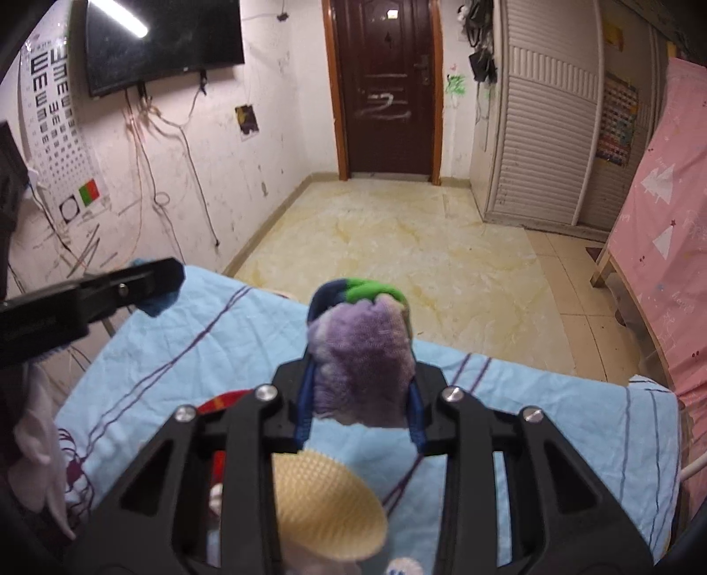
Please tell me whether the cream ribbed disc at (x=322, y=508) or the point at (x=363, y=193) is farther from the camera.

I think the point at (x=363, y=193).

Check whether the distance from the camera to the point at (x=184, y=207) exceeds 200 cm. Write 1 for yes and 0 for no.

0

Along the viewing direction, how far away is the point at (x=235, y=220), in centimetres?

Its depth is about 144.2 cm.

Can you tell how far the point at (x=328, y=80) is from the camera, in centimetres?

Estimated at 181.9 cm.

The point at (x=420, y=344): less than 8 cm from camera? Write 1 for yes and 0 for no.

0

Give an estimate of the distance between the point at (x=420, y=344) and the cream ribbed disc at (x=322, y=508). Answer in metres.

Looks like 0.135 m.

